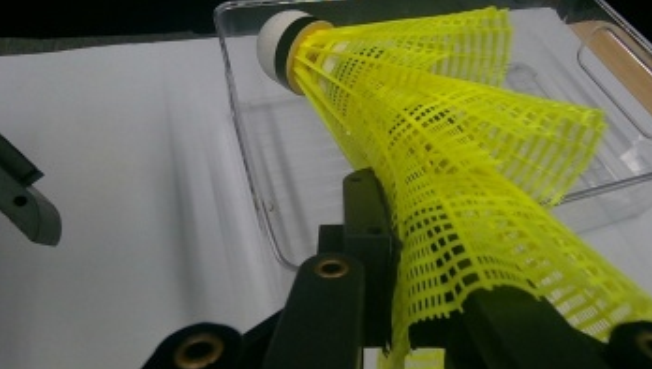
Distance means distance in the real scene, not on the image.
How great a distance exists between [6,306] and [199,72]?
17.5cm

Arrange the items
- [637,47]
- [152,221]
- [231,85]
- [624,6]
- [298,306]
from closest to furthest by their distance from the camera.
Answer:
[298,306] < [231,85] < [152,221] < [637,47] < [624,6]

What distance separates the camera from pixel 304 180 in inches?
9.90

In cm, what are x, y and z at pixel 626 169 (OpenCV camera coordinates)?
(22.1, -1.1, 28.5)

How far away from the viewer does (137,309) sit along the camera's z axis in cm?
20.3

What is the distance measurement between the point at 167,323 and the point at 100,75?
0.578ft

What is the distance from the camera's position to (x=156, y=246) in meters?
0.221

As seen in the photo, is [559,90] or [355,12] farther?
[559,90]

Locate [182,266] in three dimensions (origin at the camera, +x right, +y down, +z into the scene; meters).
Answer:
(-0.074, 0.043, 0.216)

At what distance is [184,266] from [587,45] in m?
0.384

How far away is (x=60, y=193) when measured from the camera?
0.758 feet

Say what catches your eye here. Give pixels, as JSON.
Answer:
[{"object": "clear plastic tray", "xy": [645, 152]}, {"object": "shuttlecock", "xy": [441, 139]}]

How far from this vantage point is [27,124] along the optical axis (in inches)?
9.92

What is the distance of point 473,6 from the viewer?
0.894ft

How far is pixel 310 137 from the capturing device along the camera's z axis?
269 mm

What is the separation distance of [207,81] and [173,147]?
0.193ft

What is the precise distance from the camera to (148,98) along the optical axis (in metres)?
0.273

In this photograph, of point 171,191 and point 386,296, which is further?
point 171,191
